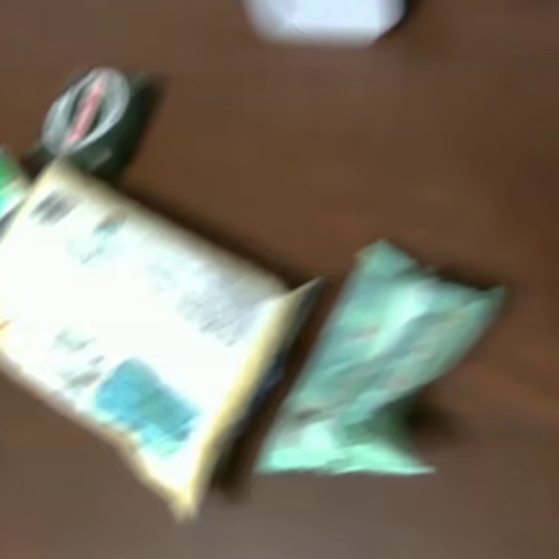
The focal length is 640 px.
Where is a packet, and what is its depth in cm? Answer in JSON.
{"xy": [408, 320], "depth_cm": 29.2}
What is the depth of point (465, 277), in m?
0.33
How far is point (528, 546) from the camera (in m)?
0.28
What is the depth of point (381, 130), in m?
0.37
